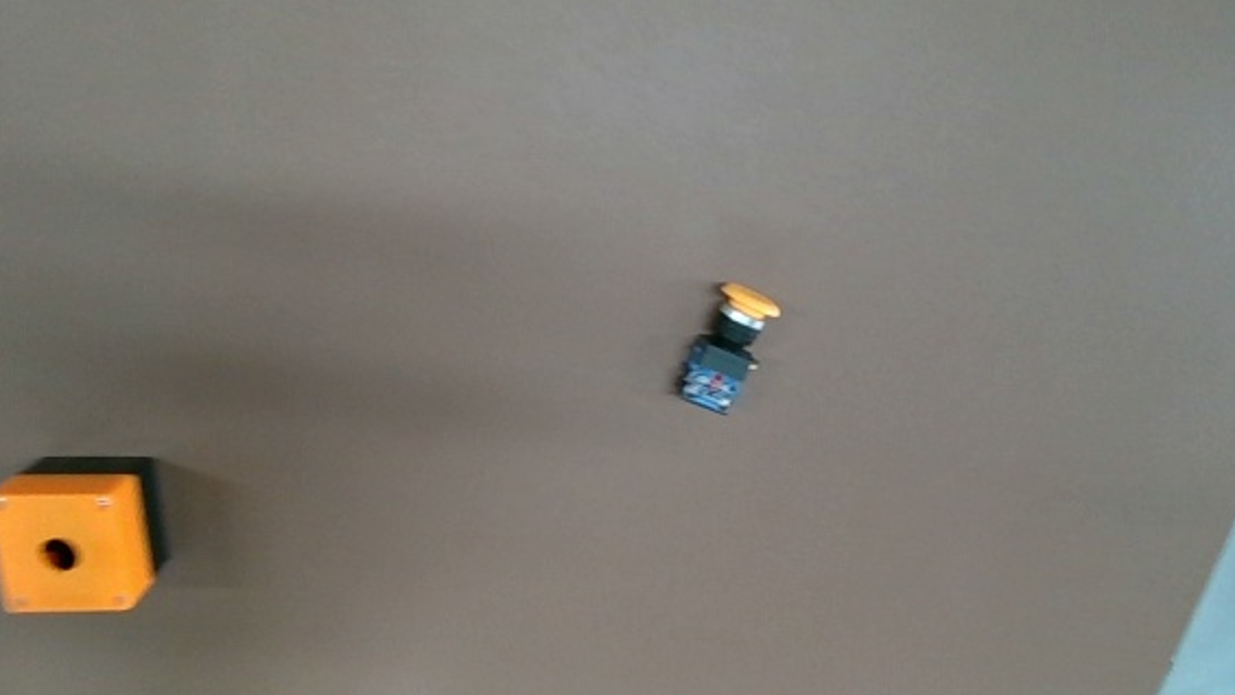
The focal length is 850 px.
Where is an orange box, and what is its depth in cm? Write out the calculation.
Pixel: (68, 534)
Opposite edges: (68, 475), (68, 610)
Size in the image = 610 - 475 = 135 px
True size: about 8.2 cm
Distance = focal length * true size / size in the image = 850 * 8.2 / 135 = 51.6 cm
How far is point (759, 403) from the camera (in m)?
0.576
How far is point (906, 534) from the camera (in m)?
0.622
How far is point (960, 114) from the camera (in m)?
0.523
